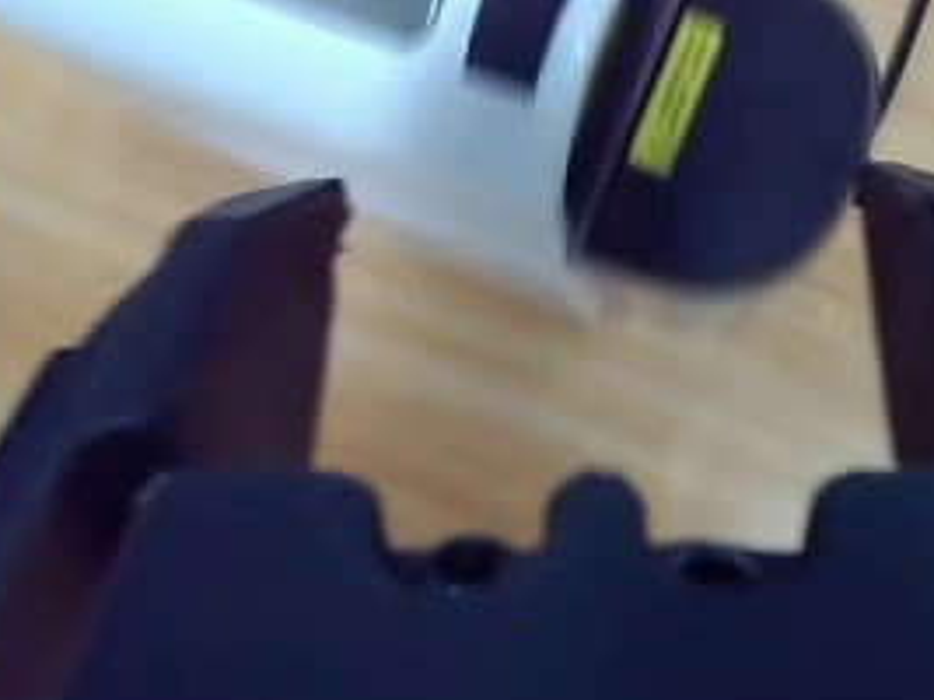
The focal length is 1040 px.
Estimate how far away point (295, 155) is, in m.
0.327
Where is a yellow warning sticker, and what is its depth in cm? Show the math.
Location: (662, 124)
Edge pixels: (647, 169), (706, 16)
Size in pixels = sqrt((706 - 647)**2 + (169 - 16)**2) = 164 px
Physical size ~ 4.9 cm
Distance from the camera = focal length * physical size / size in pixels = 1040 * 4.9 / 164 = 31.1 cm
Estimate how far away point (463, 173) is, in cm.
27.4
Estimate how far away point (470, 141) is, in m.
0.265
